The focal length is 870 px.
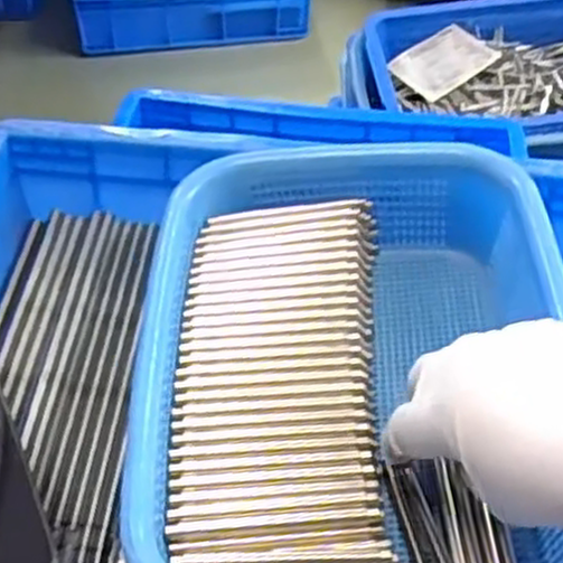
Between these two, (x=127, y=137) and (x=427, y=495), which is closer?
(x=427, y=495)

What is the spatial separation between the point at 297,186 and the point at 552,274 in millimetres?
160

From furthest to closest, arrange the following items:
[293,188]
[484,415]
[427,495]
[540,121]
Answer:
[540,121]
[293,188]
[427,495]
[484,415]

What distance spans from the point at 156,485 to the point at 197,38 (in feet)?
3.92

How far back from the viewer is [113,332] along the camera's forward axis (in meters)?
0.51

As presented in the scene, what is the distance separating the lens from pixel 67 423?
0.47m

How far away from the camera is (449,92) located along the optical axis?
1.02m

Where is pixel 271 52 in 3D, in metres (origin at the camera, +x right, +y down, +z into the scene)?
(-0.019, -0.427, 1.626)

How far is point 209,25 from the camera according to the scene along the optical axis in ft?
4.77

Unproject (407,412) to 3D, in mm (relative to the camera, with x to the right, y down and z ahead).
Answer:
(56, 58, 384)

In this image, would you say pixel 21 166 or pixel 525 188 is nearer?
pixel 525 188

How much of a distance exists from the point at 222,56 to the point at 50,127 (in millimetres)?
1134

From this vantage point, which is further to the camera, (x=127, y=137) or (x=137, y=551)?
(x=127, y=137)

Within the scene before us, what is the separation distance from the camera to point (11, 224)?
0.55 meters

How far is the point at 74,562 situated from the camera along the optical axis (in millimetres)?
416

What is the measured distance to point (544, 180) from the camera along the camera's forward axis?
1.692 ft

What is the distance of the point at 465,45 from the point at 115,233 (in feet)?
2.18

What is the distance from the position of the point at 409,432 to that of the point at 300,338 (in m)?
0.10

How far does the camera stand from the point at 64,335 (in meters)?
0.50

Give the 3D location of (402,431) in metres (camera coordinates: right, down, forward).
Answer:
(0.054, 0.067, 0.386)

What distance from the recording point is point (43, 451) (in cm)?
44.8

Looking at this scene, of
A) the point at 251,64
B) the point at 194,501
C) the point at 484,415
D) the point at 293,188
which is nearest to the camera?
the point at 484,415

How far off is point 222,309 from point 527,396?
18.4 cm
